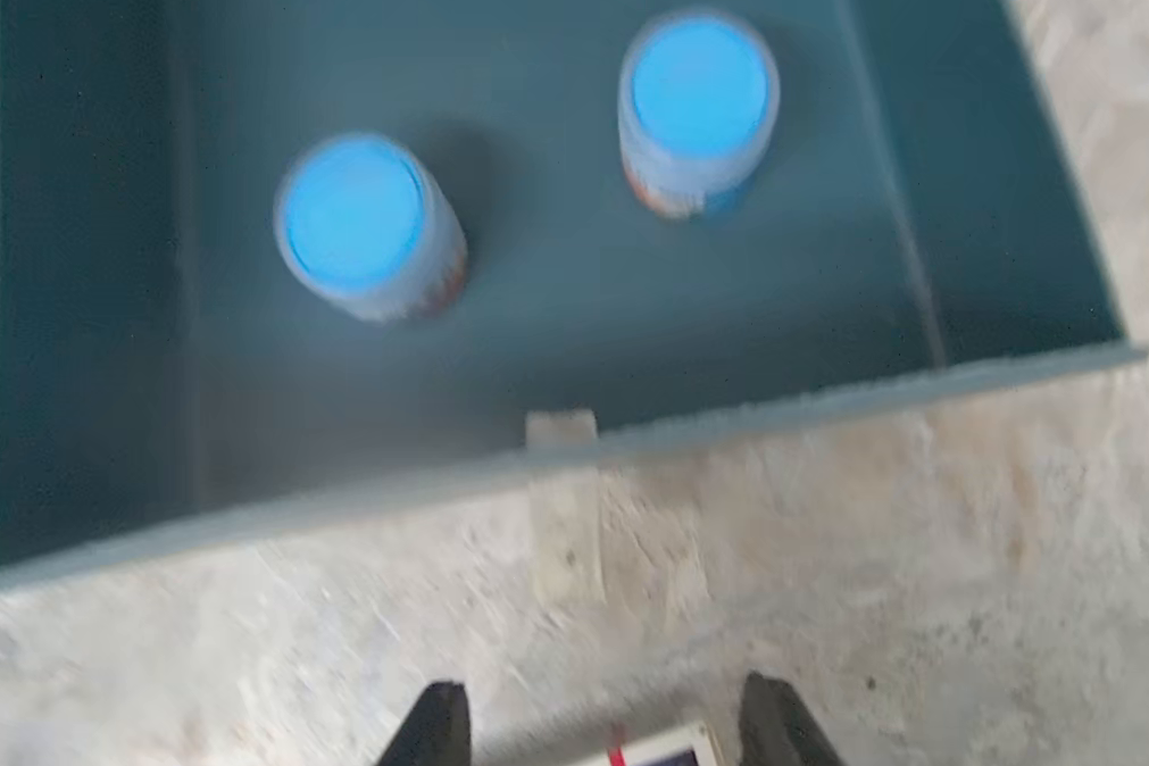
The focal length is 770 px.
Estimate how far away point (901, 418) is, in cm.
17.9
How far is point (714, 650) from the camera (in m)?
0.169
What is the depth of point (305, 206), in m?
0.157
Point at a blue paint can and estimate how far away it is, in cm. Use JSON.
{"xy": [375, 249], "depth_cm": 15.5}
